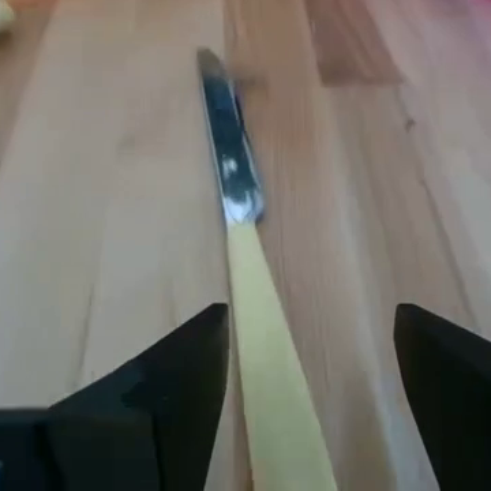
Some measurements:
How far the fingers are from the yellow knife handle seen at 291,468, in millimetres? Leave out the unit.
38

